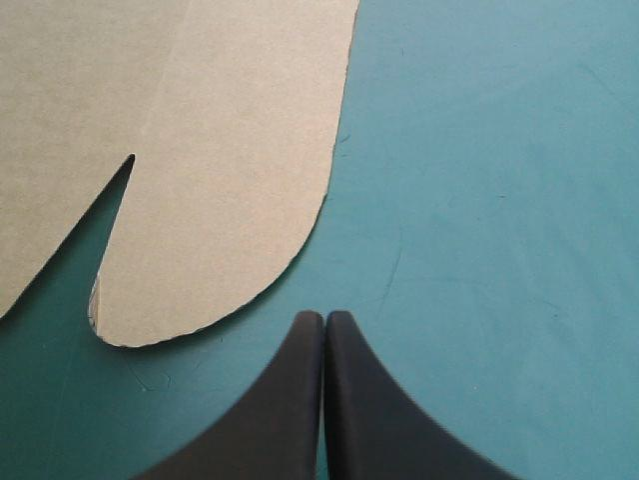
Input: What distance separates pixel <241, 279> from the camera?
A. 16.7 inches
B. 9.0 inches
Output: B.
Input: Compare the depth of pixel <251, 459> and pixel <592, 316>; which is closer to the camera?
A. pixel <592, 316>
B. pixel <251, 459>
Output: B.
Input: How far off is pixel <278, 308> from whoever took this picture?
A. 13.9 inches
B. 8.9 inches
Output: B.
Input: What's the camera's distance to pixel <33, 137>?
A. 10.0 inches
B. 19.7 inches
C. 5.1 inches
Output: A.
